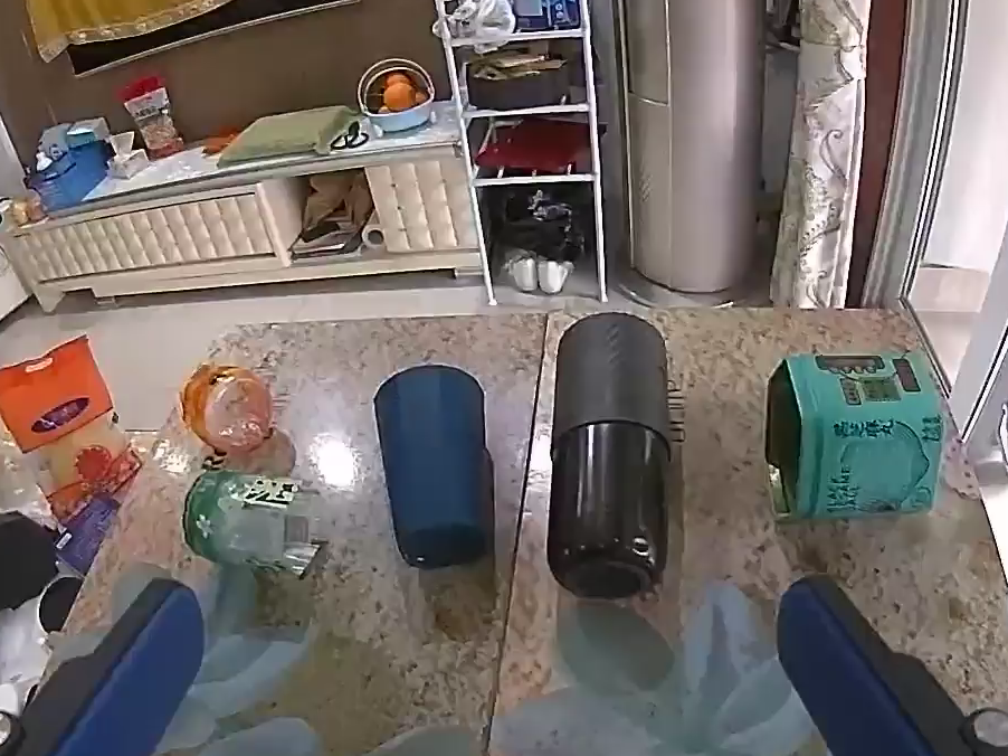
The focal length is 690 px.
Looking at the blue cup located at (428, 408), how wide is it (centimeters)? 6.7
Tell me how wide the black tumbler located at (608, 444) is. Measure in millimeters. 70
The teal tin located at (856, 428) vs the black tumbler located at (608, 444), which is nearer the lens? teal tin
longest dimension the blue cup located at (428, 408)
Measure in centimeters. 13.0
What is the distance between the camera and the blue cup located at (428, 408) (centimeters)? 43.4
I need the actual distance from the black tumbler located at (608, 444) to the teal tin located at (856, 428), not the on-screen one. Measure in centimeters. 14.3
